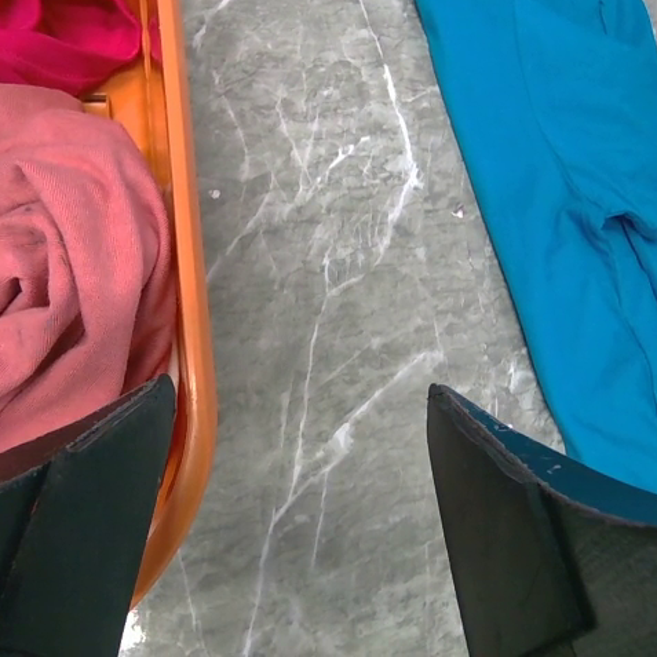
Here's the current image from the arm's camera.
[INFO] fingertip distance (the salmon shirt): 8.9 centimetres.
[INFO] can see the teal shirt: Yes.
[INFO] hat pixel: Hat not visible.
